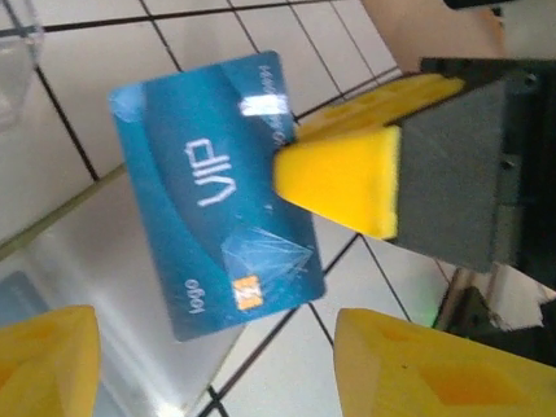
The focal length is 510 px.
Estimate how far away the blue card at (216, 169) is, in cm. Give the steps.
Real size ≈ 8.3 cm
Opposite edges: (192, 70), (254, 319)
Apparent size = √((254 − 192)² + (319 − 70)²) = 257 px
Distance from the camera = focal length × real size ÷ apparent size = 510 × 8.3 ÷ 257 = 16.5 cm
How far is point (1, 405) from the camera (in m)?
0.060
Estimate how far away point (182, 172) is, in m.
0.157
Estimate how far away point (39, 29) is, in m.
0.259
